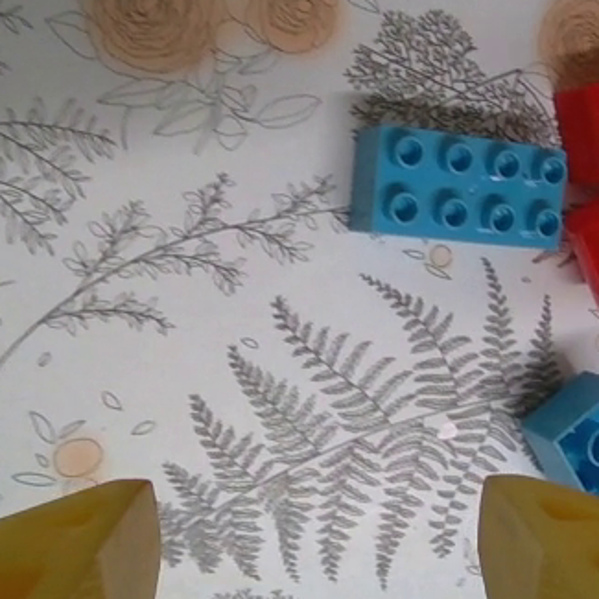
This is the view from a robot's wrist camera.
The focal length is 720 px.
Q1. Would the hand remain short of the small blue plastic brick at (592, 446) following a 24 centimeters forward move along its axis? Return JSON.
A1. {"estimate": false}

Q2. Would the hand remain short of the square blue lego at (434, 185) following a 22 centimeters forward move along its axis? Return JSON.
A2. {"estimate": false}

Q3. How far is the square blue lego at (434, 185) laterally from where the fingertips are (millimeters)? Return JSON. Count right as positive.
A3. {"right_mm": 35}

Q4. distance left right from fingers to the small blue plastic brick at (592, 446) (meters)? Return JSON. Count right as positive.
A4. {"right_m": 0.093}

